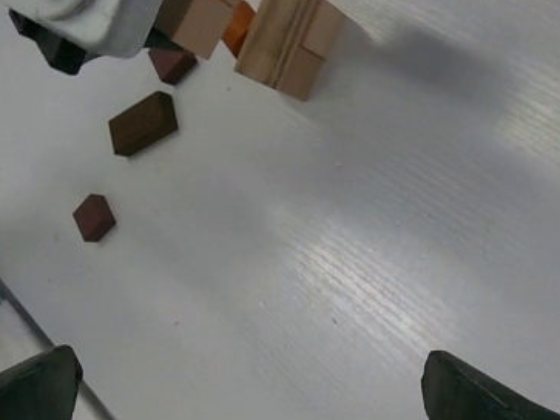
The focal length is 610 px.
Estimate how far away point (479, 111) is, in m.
0.338
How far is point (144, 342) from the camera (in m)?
0.490
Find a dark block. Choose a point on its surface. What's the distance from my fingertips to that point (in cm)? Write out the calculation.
Where the fingertips would meet: pixel (248, 361), depth ≈ 14.9 cm
Dark block: pixel (150, 119), depth ≈ 46.2 cm
Forward = object depth − fingertip depth = 46.2 − 14.9 = 31.3 cm
Right of the fingertips ≈ -8.6 cm
Down from the fingertips ≈ -14.5 cm
Distance = √(forward² + right² + down²) = √(31.3² + (-8.6)² + (-14.5)²) = 35.6 cm
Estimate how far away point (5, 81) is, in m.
0.593
